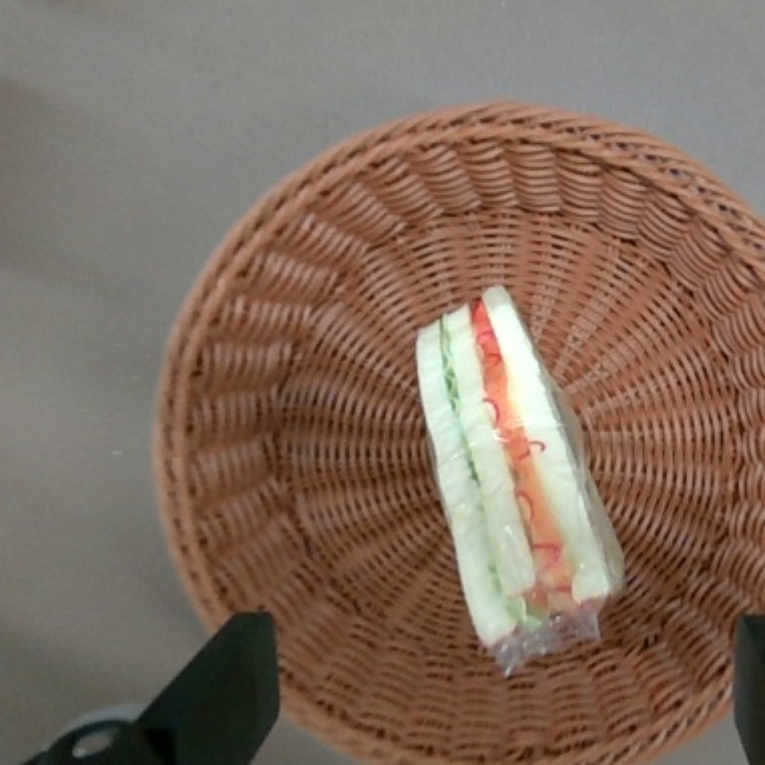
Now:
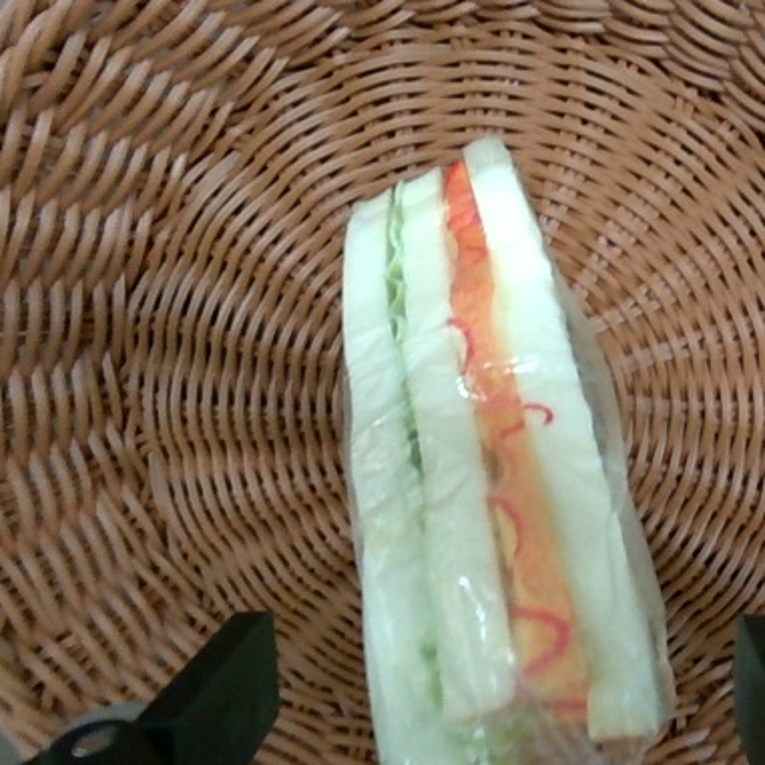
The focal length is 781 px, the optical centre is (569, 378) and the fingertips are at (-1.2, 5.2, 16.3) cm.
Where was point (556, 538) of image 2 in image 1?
[549, 507]
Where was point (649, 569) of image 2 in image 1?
[608, 526]
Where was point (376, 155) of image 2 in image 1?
[428, 297]
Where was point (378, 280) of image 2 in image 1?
[440, 377]
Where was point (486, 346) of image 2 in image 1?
[506, 411]
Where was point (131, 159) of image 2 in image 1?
[282, 314]
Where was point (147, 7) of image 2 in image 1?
[296, 233]
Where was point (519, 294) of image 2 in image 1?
[521, 380]
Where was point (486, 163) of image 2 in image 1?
[496, 303]
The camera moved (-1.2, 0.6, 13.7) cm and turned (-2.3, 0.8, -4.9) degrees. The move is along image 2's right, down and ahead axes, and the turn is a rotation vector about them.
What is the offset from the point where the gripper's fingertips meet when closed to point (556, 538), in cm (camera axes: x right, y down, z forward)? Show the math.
Same point in image 1: (549, 507)
Lens distortion: small
With the camera's turn undone = (549, 507) rotated by (2.3, -0.8, 4.9) degrees = (529, 472)
Disparity in y = 472 - 538 = -66 px
Pixels from centre = 472 - 378 = 94 px
Depth = (focal length * move down - pixels from centre * move ahead) / disparity = (781 * 0.6 - 94 * 13.7) / (-66) = (468.6 - 1287.8) / (-66) = -819.2 / (-66) = 12.4 cm
Right of the camera = (x - centre x) * depth / focal length = (556 - 569) * 12.4 / 781 = -0.2 cm
Down from the camera = (y - centre y) * depth / focal length = (538 - 378) * 12.4 / 781 = 2.5 cm
Offset = (right, down, depth) - fingertips = (-0.2, 2.5, 12.4) - (-1.2, 5.2, 16.3) = (1.0, -2.7, -3.9) cm
Between the fingers? no
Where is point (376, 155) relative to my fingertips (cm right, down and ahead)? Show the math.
Same point in image 1: (428, 297)
Lens distortion: small
With the camera's turn undone = (428, 297) rotated by (2.3, -0.8, 4.9) degrees = (425, 253)
Disparity in y = 253 - 155 = 98 px
Pixels from centre = 253 - 378 = -125 px
Depth = (focal length * move down - pixels from centre * move ahead) / disparity = (781 * 0.6 - (-125) * 13.7) / 98 = (468.6 - (-1712.5)) / 98 = 2181.1 / 98 = 22.3 cm
Right of the camera = (x - centre x) * depth / focal length = (376 - 569) * 22.3 / 781 = -5.5 cm
Down from the camera = (y - centre y) * depth / focal length = (155 - 378) * 22.3 / 781 = -6.4 cm
Offset = (right, down, depth) - fingertips = (-5.5, -6.4, 22.3) - (-1.2, 5.2, 16.3) = (-4.3, -11.6, 6.0) cm
Between the fingers? no
